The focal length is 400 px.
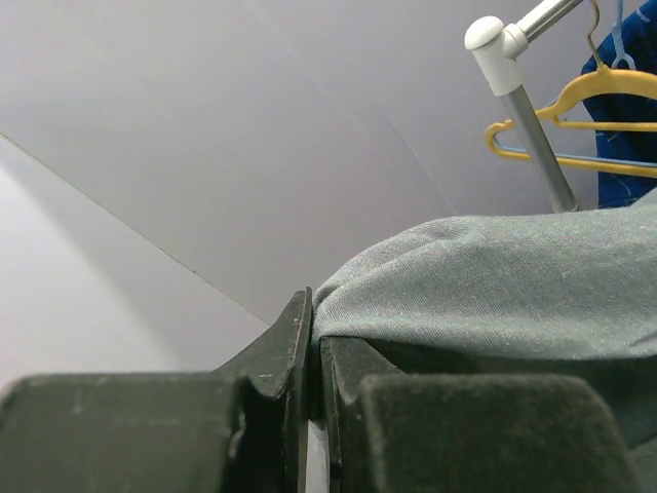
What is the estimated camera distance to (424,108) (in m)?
0.609

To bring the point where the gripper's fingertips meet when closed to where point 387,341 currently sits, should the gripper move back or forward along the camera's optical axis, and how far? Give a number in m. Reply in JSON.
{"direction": "back", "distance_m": 0.052}

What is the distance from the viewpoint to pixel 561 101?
393 mm

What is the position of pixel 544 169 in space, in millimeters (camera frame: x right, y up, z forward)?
(221, 78, 394)

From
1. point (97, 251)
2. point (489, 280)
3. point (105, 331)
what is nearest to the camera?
point (489, 280)

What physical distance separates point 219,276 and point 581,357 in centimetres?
70.5

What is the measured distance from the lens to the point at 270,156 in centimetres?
64.1

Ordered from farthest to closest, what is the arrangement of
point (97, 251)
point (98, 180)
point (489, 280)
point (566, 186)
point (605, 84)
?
1. point (98, 180)
2. point (97, 251)
3. point (566, 186)
4. point (605, 84)
5. point (489, 280)

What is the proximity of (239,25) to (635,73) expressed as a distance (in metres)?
0.464

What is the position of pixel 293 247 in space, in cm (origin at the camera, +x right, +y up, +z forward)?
(-5.0, 0.4, 72.4)

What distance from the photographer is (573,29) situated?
1.806ft

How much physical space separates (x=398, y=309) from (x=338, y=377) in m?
0.034

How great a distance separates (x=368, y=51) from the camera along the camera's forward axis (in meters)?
0.570

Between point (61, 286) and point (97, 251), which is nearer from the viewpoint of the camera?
point (61, 286)

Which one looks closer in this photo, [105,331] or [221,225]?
[105,331]

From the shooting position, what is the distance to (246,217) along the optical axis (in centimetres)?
69.2

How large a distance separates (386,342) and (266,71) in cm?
56.6

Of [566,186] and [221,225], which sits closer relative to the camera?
[566,186]

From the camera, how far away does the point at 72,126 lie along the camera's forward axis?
24.00 inches

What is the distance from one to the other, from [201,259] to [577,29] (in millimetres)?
682

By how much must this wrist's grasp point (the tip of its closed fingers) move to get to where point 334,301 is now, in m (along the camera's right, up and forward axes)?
(0.005, 0.005, -0.040)

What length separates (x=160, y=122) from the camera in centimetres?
61.2

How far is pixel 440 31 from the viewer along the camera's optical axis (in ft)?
1.830

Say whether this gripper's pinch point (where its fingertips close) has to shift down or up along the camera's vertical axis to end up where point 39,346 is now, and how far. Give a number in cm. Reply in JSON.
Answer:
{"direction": "down", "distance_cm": 9.2}

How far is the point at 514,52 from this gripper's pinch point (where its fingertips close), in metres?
0.298

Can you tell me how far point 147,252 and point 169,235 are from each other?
0.047 m

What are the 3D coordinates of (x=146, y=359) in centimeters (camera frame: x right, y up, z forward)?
(-23.5, -14.9, 53.9)
